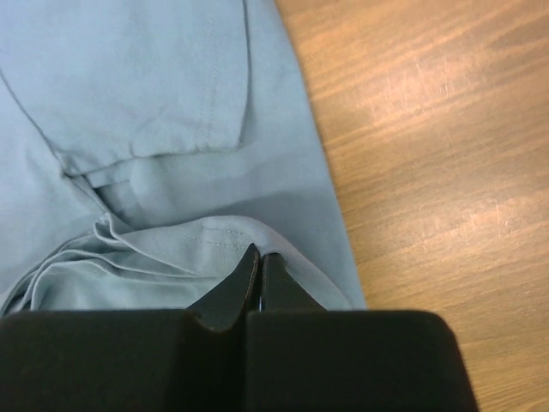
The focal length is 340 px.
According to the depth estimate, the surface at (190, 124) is 188 mm from the camera.
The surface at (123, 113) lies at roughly 192 mm from the camera.
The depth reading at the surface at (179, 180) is 199 mm.
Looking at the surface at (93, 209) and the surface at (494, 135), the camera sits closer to the surface at (494, 135).
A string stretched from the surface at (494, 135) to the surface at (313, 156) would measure 94 mm.
